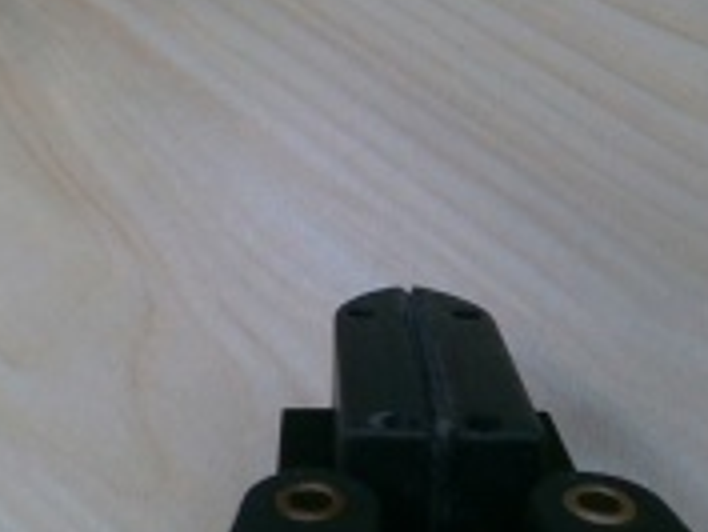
- Check if the spot at pixel column 554, row 262 is closer to camera than the spot at pixel column 238, row 94. True or false?
= true
- Check the photo: how much farther is the spot at pixel column 14, row 110 than the spot at pixel column 510, row 382? Measure in cm. Just the number.
= 8.4
- Depth reading at the spot at pixel column 110, row 166? Measure in cm. Just the number.
= 15.9
- Find the distance between the spot at pixel column 606, row 246 and the camera. Measure in cm. Just the number.
= 14.2
- Range to the spot at pixel column 550, row 162? Measure in cm. Just the number.
= 15.1
- What's the spatial distance between the spot at pixel column 14, row 110 and the spot at pixel column 606, row 246? Measure in cm. Just the number.
= 11.3
